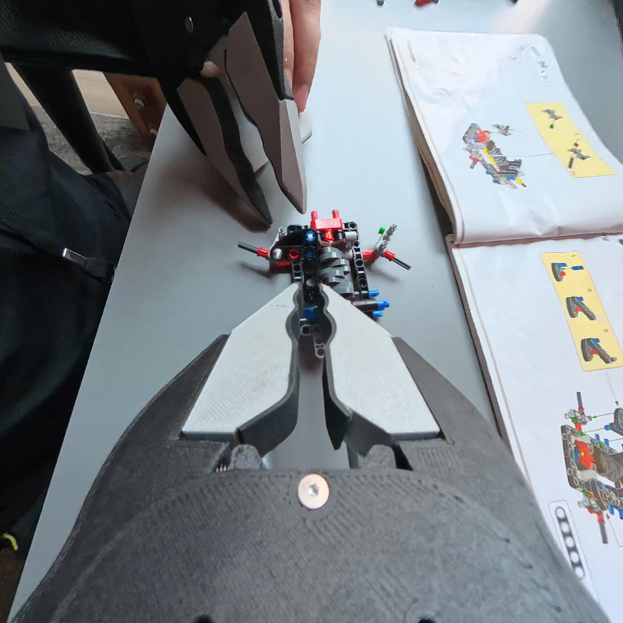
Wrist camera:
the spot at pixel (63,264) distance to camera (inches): 7.4
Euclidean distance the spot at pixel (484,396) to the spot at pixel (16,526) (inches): 16.3
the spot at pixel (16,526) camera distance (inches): 9.1
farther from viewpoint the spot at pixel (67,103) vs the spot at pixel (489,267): spot at pixel (67,103)
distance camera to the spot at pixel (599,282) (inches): 8.8
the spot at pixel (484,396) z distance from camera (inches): 7.6
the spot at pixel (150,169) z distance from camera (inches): 8.5
